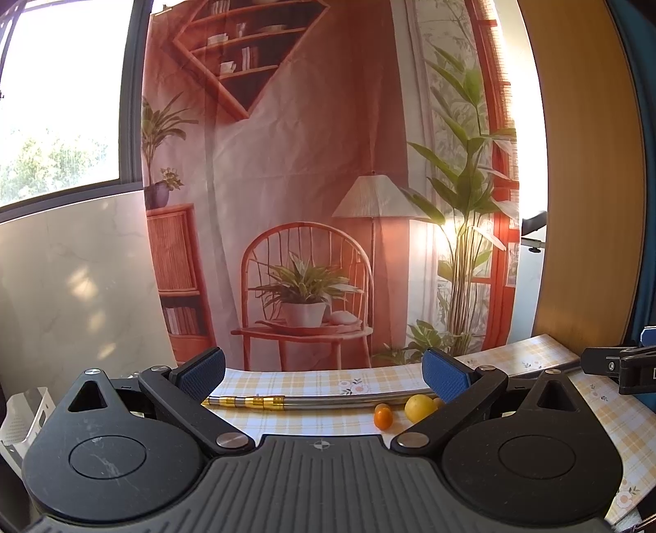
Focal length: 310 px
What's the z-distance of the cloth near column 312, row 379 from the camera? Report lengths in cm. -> Approximately 67.5cm
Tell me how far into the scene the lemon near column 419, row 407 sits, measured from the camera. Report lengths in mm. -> Approximately 483mm
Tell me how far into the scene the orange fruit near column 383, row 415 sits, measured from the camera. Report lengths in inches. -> Approximately 19.4in
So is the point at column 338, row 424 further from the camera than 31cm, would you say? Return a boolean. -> True
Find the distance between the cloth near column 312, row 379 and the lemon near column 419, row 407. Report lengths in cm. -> Approximately 27.2cm
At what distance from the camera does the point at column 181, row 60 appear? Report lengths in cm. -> Approximately 76.6cm
